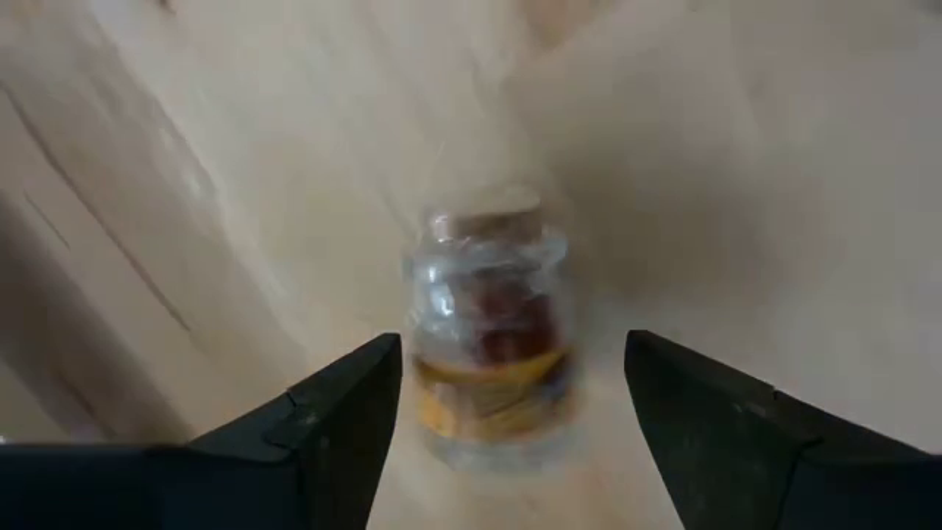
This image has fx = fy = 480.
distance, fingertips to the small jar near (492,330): 0.008 m
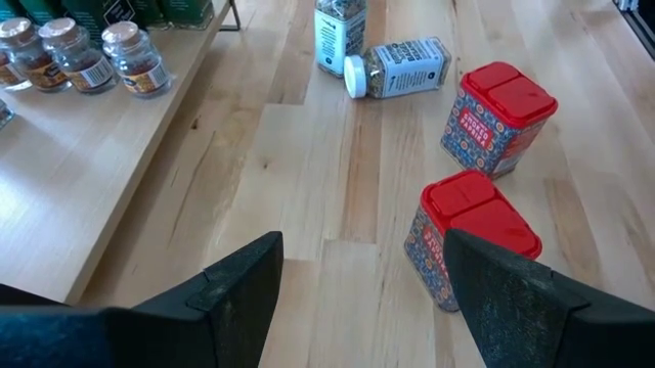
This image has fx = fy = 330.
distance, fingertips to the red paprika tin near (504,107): 0.199 m
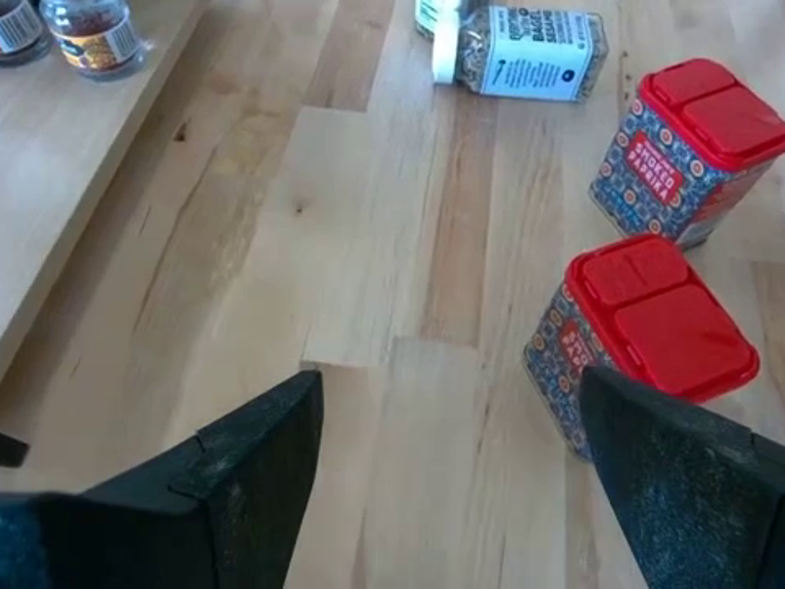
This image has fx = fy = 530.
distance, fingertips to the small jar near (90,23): 0.287 m
